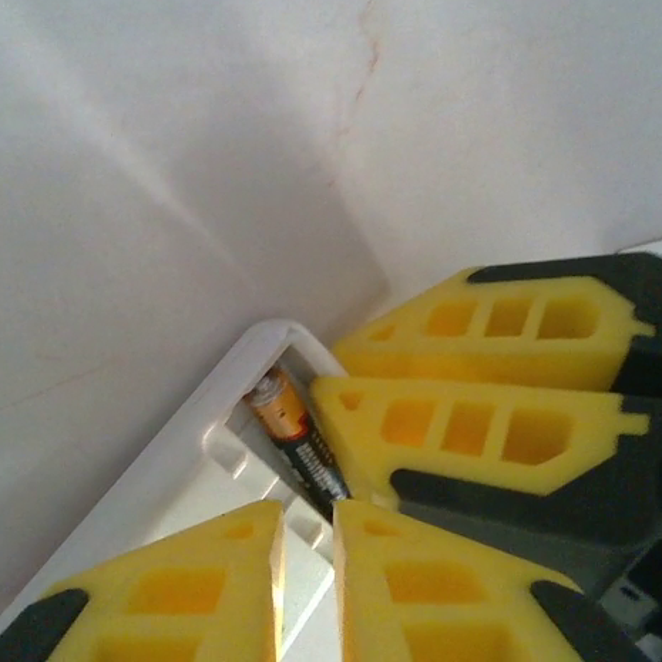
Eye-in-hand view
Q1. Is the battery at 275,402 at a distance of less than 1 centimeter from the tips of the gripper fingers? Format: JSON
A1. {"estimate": false}

